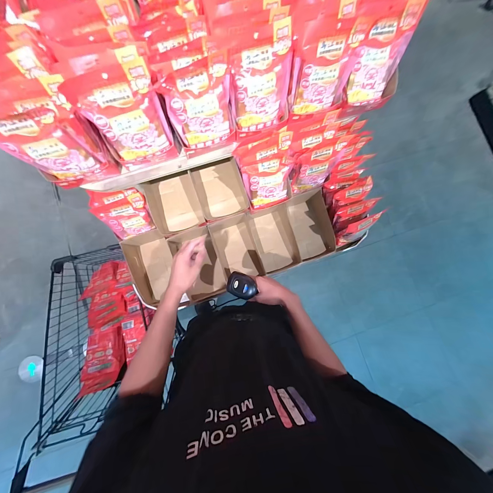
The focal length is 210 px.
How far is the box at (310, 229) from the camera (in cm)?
87.3
